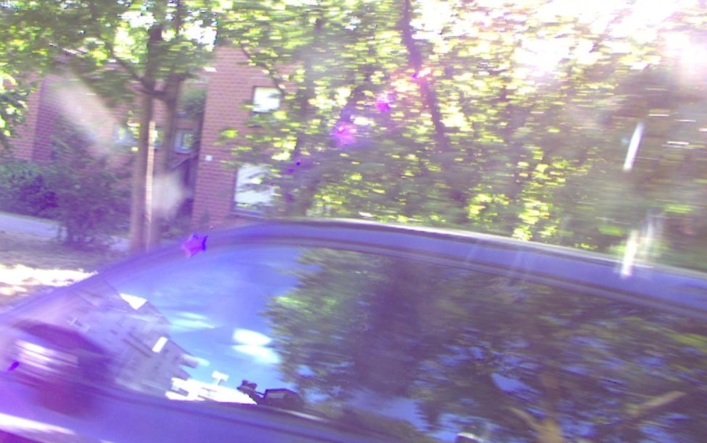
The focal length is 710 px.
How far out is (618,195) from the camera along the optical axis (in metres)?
4.66

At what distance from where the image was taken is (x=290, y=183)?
741cm

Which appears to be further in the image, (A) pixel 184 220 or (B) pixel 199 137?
(B) pixel 199 137

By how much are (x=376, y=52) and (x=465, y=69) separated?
140cm

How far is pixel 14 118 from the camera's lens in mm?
14693

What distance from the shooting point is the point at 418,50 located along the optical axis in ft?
22.9

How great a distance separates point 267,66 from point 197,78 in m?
4.59

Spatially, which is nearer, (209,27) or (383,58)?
(209,27)

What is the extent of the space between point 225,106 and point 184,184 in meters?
3.02

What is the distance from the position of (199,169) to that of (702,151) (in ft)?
63.6

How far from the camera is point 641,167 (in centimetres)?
491

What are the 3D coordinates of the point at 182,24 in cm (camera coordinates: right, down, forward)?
(-184, -203, 741)

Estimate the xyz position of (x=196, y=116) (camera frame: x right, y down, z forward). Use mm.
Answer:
(-5283, -3373, 23361)

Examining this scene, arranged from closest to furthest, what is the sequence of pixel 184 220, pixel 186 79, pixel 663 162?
pixel 663 162 → pixel 186 79 → pixel 184 220

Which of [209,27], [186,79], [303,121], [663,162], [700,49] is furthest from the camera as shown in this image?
[303,121]

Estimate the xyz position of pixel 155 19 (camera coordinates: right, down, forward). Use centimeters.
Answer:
(-164, -160, 566)

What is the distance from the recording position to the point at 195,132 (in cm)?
2339

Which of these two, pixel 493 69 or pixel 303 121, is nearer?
pixel 493 69

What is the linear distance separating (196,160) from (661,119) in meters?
20.7

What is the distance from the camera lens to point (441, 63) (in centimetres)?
937

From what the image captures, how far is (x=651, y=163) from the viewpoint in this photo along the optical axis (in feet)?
15.3

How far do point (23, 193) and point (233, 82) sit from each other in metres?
8.20

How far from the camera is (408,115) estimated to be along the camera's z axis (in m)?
10.8
